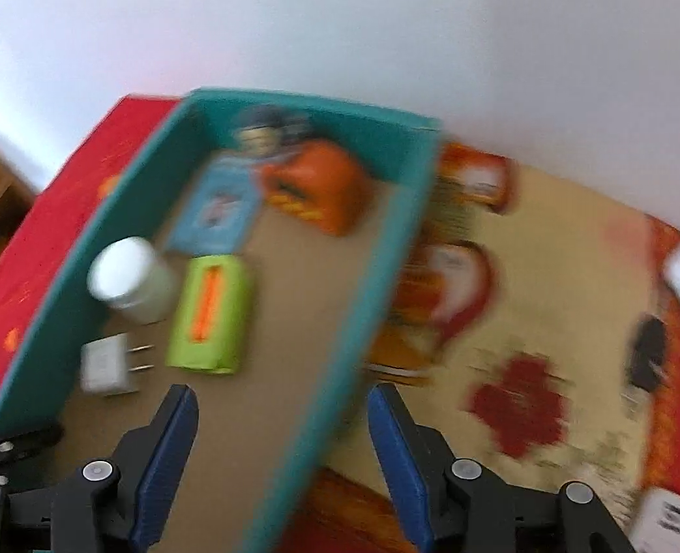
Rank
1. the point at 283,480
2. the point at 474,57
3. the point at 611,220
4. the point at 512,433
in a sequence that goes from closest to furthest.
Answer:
1. the point at 283,480
2. the point at 512,433
3. the point at 474,57
4. the point at 611,220

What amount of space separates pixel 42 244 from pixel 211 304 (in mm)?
215

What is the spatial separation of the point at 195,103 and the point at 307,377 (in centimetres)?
21.0

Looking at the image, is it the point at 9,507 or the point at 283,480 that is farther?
the point at 283,480

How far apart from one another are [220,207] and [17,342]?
0.686ft

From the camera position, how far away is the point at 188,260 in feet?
0.844

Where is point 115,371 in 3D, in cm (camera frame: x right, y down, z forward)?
(-13.2, 5.6, 20.6)

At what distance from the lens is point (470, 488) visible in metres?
0.070

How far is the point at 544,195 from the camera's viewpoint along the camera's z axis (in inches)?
9.76

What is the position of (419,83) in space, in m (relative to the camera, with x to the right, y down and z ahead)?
(0.057, -0.130, 0.246)

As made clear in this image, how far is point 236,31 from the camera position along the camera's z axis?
0.257 metres

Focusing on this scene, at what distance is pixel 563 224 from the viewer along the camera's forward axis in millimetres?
236

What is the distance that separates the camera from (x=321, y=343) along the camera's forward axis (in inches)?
8.71

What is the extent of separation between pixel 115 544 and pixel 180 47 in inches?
14.15

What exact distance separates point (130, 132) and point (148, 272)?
0.717 feet

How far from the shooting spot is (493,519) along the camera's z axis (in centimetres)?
6.1

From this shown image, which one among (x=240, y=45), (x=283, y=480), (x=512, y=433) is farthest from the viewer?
(x=240, y=45)

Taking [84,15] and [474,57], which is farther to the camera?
[84,15]

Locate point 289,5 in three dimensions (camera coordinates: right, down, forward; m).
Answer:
(-0.027, -0.182, 0.223)

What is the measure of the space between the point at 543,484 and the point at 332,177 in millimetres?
205

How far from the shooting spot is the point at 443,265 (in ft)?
0.769

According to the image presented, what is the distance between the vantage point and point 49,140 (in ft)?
1.919
